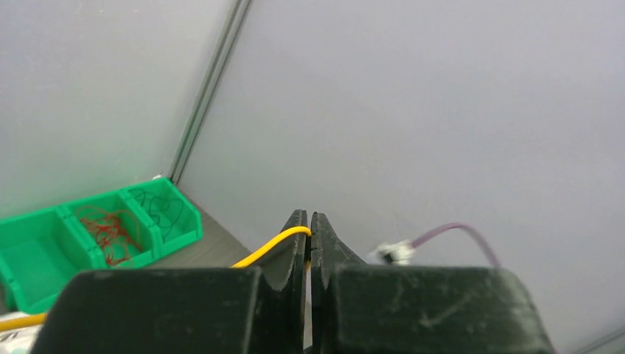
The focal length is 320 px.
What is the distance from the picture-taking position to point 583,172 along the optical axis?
0.556m

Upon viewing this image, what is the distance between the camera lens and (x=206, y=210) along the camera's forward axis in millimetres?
945

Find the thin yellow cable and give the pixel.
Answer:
[269,248]

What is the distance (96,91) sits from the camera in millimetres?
571

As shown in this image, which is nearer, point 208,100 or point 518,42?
point 518,42

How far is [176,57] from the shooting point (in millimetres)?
675

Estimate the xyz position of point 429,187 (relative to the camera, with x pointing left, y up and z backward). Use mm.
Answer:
(-249, -18, -676)

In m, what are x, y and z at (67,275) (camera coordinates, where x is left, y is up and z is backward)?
(0.468, -0.184, -0.602)

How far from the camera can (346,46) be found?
659 mm

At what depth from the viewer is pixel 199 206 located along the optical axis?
946mm

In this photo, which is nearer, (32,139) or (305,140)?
(32,139)

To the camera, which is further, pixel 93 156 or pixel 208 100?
pixel 208 100

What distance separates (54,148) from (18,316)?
0.282m

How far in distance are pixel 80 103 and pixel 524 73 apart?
30.88 inches

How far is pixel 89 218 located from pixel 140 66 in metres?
0.345

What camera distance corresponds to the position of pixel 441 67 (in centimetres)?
60.0

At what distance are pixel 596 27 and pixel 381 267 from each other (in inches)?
26.96

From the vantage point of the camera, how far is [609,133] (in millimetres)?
527
